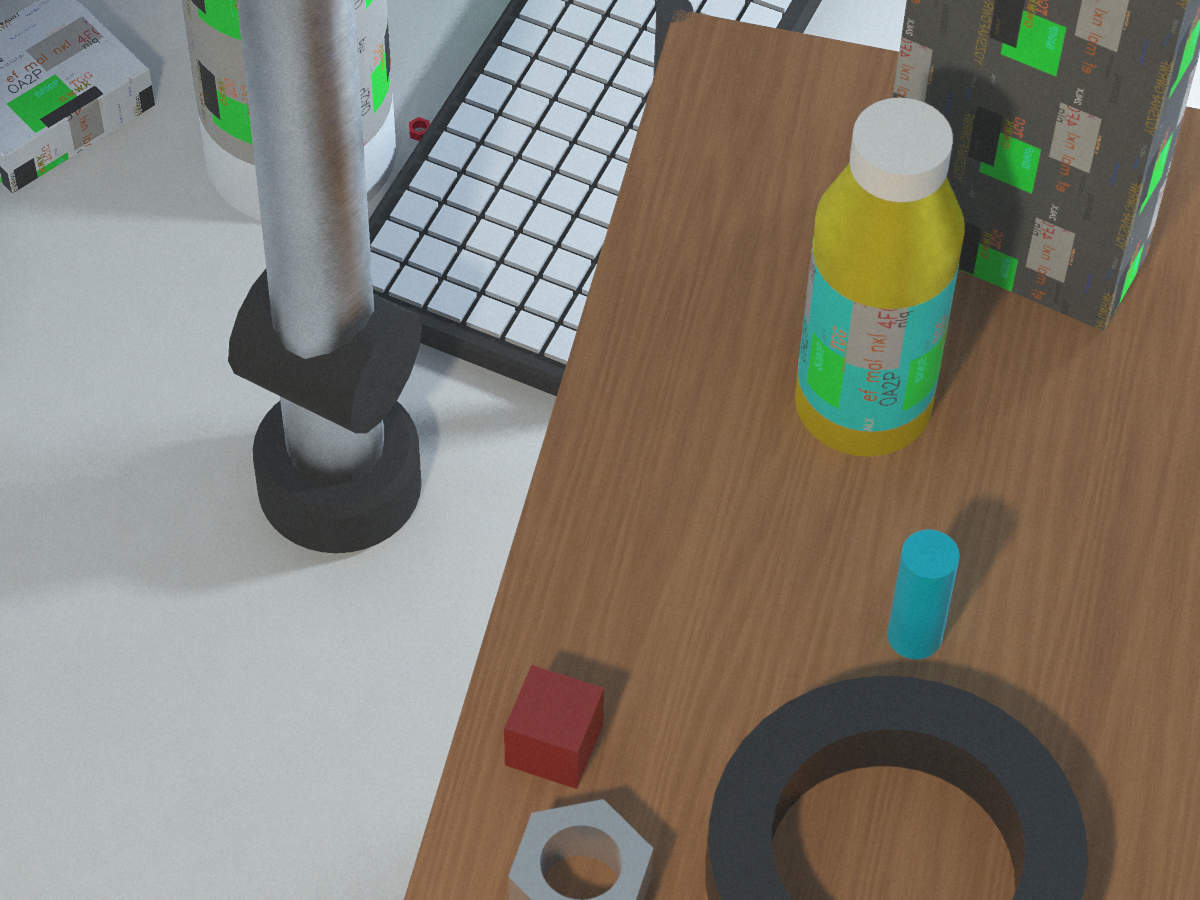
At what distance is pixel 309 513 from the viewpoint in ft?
4.202

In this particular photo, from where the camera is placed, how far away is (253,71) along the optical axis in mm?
1083

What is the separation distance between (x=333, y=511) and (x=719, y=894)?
0.403 meters

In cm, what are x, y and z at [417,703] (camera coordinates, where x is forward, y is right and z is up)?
(126.8, -7.5, -10.4)

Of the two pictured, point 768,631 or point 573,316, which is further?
point 573,316

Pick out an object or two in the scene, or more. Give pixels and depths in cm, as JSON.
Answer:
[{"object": "cube", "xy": [553, 726], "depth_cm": 94.9}, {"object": "nut", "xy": [418, 124], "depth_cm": 143.5}]

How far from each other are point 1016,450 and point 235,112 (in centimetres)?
45.4

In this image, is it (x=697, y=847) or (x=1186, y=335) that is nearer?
(x=697, y=847)

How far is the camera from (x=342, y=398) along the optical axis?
1211 millimetres

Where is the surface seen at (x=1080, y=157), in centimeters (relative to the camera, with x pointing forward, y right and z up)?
(100.2, 15.5, 9.4)

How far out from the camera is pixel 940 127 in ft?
3.064

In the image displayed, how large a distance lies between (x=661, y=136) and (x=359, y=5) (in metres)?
0.244

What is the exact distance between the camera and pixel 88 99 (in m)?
1.408

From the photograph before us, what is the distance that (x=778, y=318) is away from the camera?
1.066m

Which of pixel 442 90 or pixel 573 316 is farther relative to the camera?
pixel 442 90

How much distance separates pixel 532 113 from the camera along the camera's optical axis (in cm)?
142.1

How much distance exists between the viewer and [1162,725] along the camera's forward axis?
97.9 centimetres

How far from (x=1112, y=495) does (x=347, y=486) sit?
376 mm
